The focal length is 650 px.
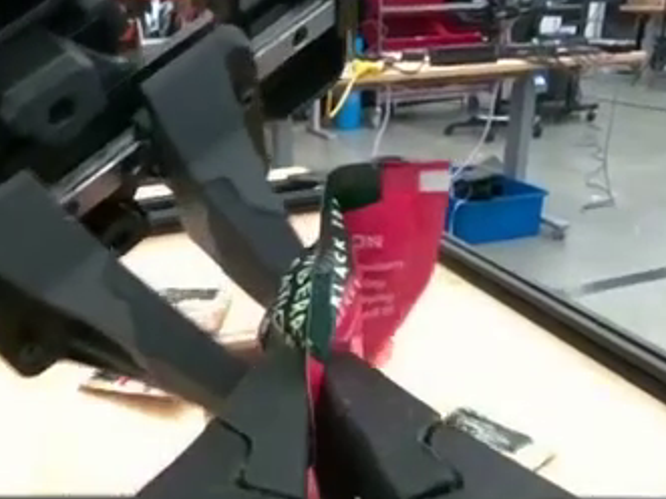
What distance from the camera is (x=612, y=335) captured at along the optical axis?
440 millimetres

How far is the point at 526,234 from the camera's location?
9.660ft

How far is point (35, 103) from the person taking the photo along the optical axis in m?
0.137

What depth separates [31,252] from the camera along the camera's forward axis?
12.7cm

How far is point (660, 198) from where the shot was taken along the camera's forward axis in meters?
3.429

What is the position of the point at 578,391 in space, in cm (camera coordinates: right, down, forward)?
(14.4, 8.5, 40.9)

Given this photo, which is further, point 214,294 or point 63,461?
point 214,294

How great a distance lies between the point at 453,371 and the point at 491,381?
2.3cm

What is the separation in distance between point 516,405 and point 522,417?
11 millimetres

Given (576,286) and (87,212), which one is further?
(576,286)

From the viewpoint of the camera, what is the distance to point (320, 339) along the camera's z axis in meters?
0.101

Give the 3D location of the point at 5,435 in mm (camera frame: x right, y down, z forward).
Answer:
(-187, 106, 346)

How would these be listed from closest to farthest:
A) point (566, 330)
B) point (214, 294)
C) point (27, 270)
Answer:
1. point (27, 270)
2. point (566, 330)
3. point (214, 294)

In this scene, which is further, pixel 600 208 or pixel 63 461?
pixel 600 208

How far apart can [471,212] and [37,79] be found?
2746 mm

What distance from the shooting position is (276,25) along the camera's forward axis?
180 millimetres

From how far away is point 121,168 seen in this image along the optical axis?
15.8 cm

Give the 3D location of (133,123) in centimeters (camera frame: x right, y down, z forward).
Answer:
(-5.0, -3.1, 15.7)

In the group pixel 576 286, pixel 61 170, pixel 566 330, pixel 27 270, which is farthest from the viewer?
pixel 576 286

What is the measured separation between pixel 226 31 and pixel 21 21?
0.155ft

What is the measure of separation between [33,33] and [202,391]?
92mm

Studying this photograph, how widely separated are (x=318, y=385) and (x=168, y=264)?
51.0cm

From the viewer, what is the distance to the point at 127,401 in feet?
1.248
